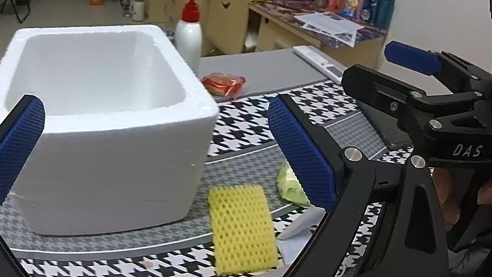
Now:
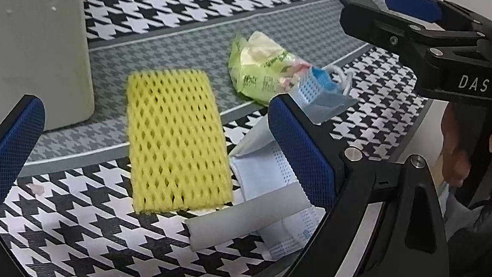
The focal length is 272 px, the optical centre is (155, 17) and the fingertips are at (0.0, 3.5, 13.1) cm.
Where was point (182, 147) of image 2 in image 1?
[248, 234]
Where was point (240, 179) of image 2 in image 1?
[283, 252]
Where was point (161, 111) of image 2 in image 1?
[234, 212]
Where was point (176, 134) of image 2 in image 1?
[244, 227]
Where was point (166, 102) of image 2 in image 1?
[236, 207]
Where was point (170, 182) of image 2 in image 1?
[240, 255]
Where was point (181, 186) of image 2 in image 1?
[247, 257]
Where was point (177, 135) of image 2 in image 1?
[244, 227]
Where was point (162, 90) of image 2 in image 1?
[233, 199]
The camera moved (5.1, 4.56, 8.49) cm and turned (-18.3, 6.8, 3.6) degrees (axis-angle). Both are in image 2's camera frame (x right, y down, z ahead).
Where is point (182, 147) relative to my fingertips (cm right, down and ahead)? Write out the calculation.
Same point in image 1: (248, 234)
Lens distortion: too large to triangulate
Depth ≈ 14.3 cm
Right of the camera ≈ 1.6 cm
Down from the camera ≈ 7.5 cm
From the fingertips = (right, down, depth) − fingertips = (1.6, 7.5, 14.3) − (0.0, 3.5, 13.1) = (1.6, 4.0, 1.2) cm
Between the fingers? no
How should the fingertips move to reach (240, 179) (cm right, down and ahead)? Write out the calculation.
Same point in image 1: (283, 252)
Lens distortion: too large to triangulate
Depth ≈ 13.2 cm
Right of the camera ≈ 5.0 cm
Down from the camera ≈ 9.4 cm
From the fingertips = (right, down, depth) − fingertips = (5.0, 9.4, 13.2) − (0.0, 3.5, 13.1) = (5.0, 5.9, 0.1) cm
Between the fingers? no
